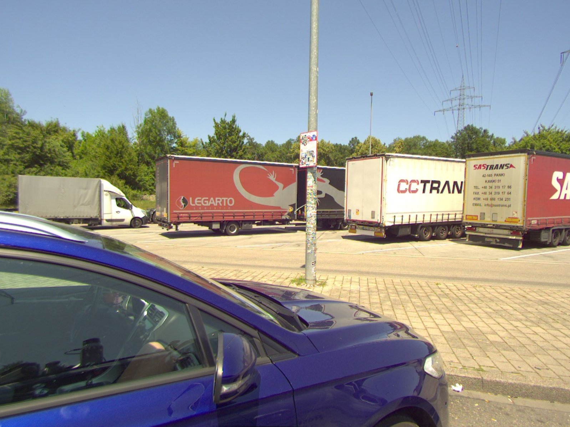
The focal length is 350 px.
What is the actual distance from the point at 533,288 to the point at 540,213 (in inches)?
447

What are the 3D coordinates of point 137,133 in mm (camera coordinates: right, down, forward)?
(-17298, -8972, 40126)

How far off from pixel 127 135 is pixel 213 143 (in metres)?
11.5

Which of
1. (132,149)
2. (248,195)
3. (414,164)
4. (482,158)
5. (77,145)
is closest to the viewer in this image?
(482,158)

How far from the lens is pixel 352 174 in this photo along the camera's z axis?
57.6 feet

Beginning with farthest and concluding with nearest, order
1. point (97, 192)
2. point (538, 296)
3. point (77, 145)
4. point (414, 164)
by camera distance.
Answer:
point (77, 145) → point (97, 192) → point (414, 164) → point (538, 296)

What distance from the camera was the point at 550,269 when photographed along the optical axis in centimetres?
1005

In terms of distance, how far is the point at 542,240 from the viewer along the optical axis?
16579 mm

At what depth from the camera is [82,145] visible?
42.6 m

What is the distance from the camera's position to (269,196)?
66.5ft

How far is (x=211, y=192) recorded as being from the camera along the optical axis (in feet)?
59.8

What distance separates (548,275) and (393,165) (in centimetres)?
850

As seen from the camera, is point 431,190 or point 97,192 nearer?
point 431,190

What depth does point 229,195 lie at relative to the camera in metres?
18.8

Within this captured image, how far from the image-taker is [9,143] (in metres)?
35.1

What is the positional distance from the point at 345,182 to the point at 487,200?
6230mm

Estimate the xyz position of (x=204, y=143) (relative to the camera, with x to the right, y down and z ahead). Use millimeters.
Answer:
(-10458, -8736, 44995)

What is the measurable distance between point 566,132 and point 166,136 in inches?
1704

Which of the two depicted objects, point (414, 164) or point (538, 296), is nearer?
point (538, 296)

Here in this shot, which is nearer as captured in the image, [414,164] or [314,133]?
[314,133]

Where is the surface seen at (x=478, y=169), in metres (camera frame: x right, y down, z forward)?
(8.62, -1.89, 16.17)

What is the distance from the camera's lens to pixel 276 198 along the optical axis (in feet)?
67.3

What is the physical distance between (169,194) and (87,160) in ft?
84.1
